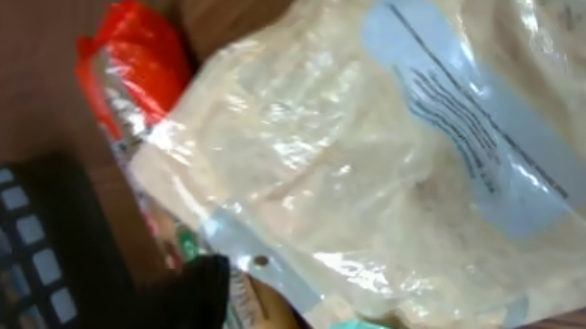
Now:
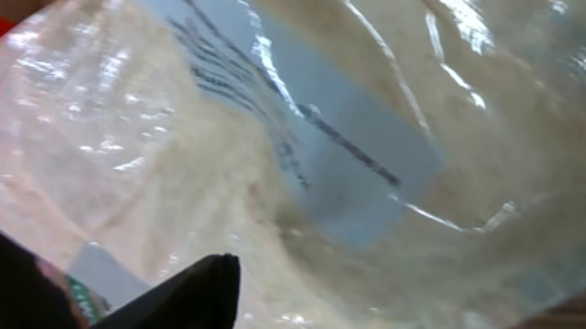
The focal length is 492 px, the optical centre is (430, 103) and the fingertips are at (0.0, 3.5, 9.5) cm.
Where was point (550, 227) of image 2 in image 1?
out of view
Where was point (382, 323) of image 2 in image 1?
[501, 292]
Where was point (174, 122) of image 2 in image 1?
[356, 129]
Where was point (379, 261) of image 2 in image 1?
[527, 247]
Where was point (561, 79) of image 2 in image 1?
out of view
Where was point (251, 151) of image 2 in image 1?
[428, 159]
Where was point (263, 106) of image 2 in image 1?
[466, 133]
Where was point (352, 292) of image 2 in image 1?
[492, 267]
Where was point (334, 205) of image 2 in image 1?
[511, 205]
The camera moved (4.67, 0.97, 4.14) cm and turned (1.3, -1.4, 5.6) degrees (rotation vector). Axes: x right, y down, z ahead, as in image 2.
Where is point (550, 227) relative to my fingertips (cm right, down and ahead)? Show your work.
Same point in image 1: out of view, so can't triangulate
Estimated depth: about 8.5 cm
Right of the camera = (x - centre x) * depth / focal length = (550 - 430) * 8.5 / 492 = 2.1 cm
Down from the camera = (y - centre y) * depth / focal length = (227 - 103) * 8.5 / 492 = 2.1 cm
From the fingertips = (right, down, depth) - fingertips = (2.1, 2.1, 8.5) - (0.0, 3.5, 9.5) = (2.1, -1.4, -1.0) cm
Would the fingertips close on that exact spot? maybe
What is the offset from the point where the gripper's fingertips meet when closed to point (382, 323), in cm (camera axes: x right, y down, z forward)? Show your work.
Same point in image 1: (501, 292)
Lens distortion: small
With the camera's turn undone = (501, 292) rotated by (-1.3, 1.4, -5.6) degrees = (533, 297)
Disparity in x = 533 - 382 = 151 px
Pixels from centre = 533 - 430 = 103 px
Depth = (focal length * move right - pixels from centre * move ahead) / disparity = (492 * 4.67 - 103 * 4.14) / 151 = (2297.64 - 426.42) / 151 = 1871.22 / 151 = 12.4 cm
Right of the camera = (x - centre x) * depth / focal length = (382 - 430) * 12.4 / 492 = -1.2 cm
Down from the camera = (y - centre y) * depth / focal length = (323 - 103) * 12.4 / 492 = 5.5 cm
From the fingertips = (right, down, depth) - fingertips = (-1.2, 5.5, 12.4) - (0.0, 3.5, 9.5) = (-1.2, 2.0, 2.9) cm
Would the fingertips close on that exact spot? no
